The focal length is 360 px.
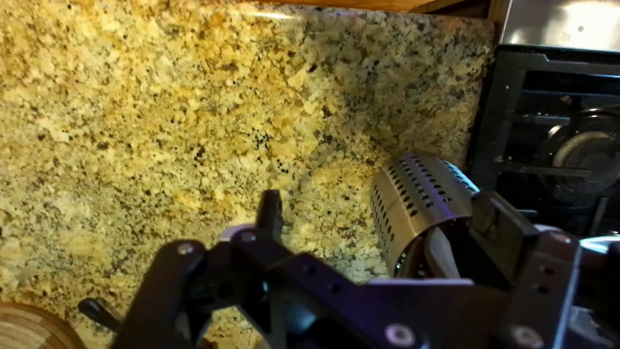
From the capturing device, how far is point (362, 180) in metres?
0.464

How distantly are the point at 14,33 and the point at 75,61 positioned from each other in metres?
0.072

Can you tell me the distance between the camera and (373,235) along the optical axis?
49.2cm

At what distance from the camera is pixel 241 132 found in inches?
17.58

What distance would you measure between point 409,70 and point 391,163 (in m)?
0.111

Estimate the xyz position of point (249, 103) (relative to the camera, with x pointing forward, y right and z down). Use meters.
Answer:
(0.434, -0.076, -0.088)

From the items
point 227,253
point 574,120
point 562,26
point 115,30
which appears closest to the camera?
point 227,253

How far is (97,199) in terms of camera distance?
483mm

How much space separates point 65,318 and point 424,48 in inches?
25.54

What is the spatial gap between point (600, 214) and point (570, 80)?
182 mm

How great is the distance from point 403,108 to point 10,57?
0.472 meters

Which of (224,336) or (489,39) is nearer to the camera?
(489,39)

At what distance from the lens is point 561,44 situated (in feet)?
1.262

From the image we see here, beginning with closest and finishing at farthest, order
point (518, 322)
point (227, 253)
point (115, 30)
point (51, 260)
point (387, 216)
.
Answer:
point (518, 322) → point (227, 253) → point (387, 216) → point (115, 30) → point (51, 260)

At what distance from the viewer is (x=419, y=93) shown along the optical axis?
423 mm

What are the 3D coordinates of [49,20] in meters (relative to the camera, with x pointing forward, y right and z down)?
(0.407, -0.301, -0.177)

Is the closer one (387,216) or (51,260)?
(387,216)

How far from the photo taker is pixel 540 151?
17.79 inches

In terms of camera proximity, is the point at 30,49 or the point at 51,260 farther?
the point at 51,260

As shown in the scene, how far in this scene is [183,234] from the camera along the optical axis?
19.68 inches

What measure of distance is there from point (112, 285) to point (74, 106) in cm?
26.6

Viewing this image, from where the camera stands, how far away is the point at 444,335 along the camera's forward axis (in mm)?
77

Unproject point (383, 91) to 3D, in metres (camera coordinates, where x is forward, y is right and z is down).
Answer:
(0.423, 0.086, -0.100)
